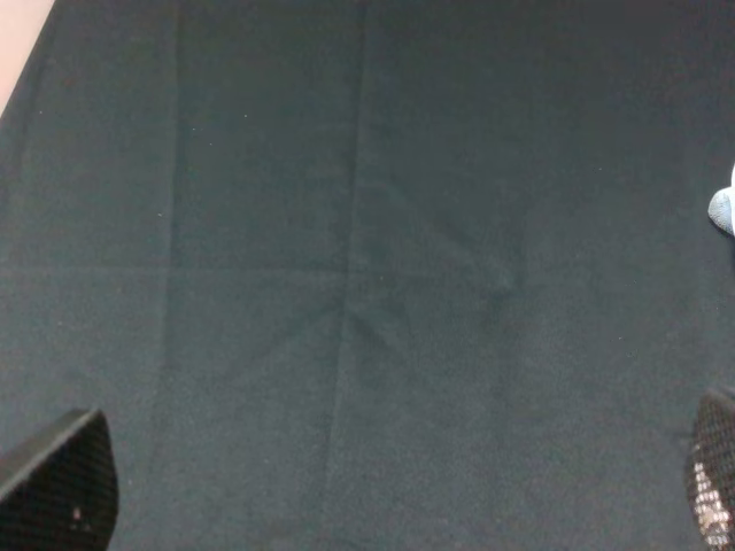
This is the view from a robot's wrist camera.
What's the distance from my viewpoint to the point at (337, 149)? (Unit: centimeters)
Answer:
The depth is 44 cm.
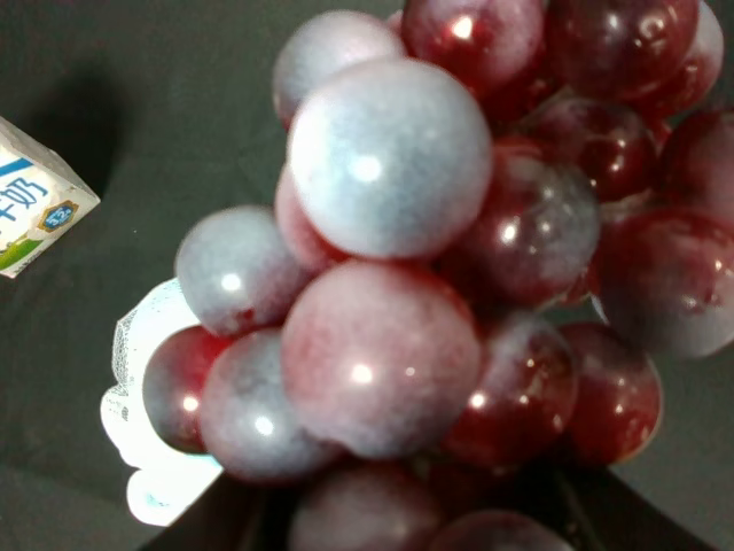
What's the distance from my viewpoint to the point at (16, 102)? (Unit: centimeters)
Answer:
The depth is 39 cm.
